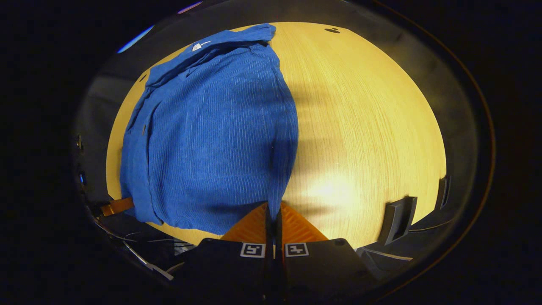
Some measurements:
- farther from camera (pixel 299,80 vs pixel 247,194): pixel 299,80
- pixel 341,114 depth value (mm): 147
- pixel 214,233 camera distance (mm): 134
